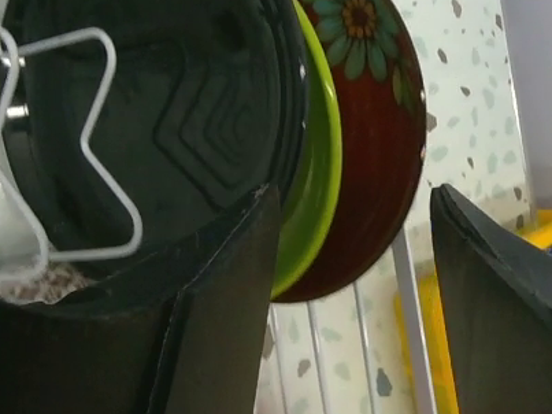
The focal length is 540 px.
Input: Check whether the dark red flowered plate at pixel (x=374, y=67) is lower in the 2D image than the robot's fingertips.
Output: no
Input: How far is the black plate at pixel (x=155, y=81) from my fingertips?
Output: ~9.3 centimetres
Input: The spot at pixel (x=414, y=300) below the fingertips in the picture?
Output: yes
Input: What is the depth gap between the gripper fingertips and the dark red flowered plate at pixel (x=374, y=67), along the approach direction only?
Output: ~6.4 centimetres
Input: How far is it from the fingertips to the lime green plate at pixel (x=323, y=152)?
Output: ~3.7 centimetres
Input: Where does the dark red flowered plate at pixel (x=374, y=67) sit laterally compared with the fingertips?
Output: 0.8 centimetres right
